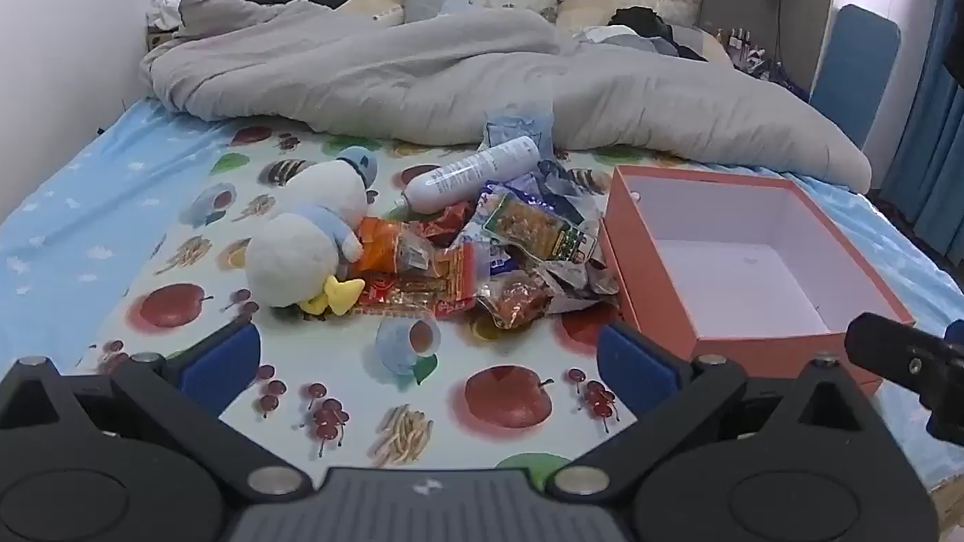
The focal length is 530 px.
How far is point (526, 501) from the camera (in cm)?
5.6
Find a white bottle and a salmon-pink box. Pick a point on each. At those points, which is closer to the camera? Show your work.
White bottle: at (451, 184), depth ≈ 76.4 cm
Salmon-pink box: at (737, 268), depth ≈ 67.5 cm
Depths: 67.5 < 76.4
Closer: salmon-pink box
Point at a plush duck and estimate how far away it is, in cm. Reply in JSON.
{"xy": [304, 240], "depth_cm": 55.2}
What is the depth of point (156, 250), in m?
0.680
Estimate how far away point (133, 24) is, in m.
1.677
